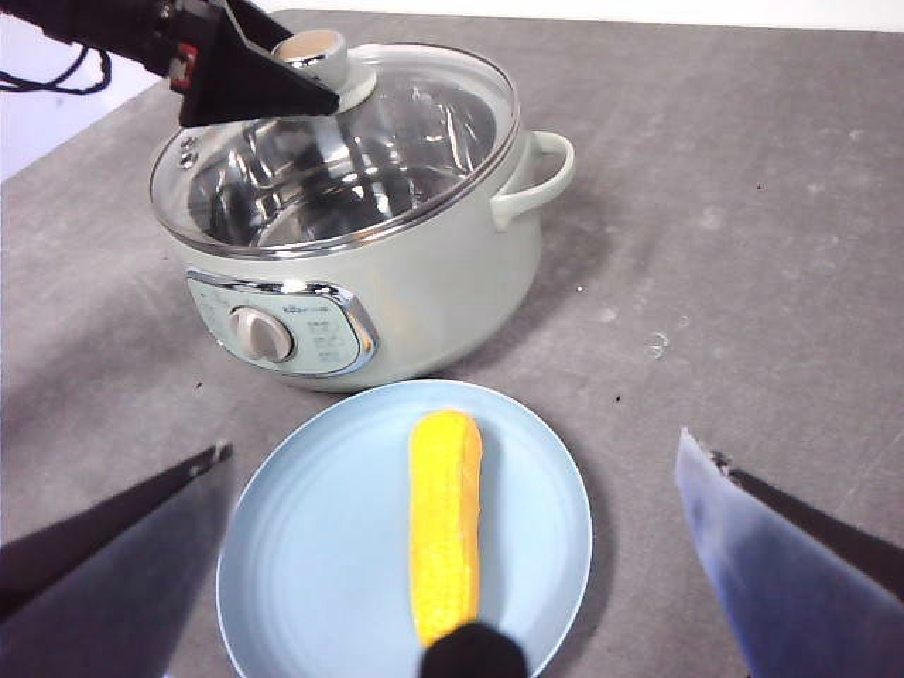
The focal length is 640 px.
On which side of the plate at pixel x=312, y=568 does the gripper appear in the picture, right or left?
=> right
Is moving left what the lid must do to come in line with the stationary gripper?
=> No
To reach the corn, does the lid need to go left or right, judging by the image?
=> right
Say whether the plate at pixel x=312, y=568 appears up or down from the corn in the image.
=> down
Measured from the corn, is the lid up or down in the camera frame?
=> up
